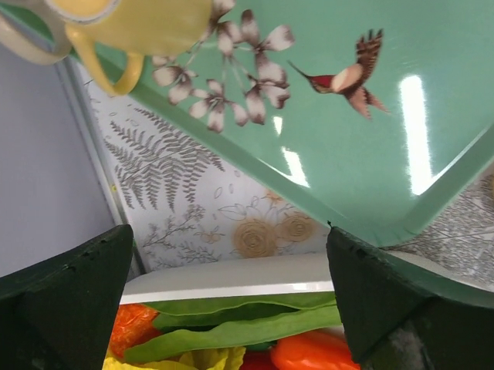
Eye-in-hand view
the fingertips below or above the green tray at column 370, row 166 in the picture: below
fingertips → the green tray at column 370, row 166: 0.165 m
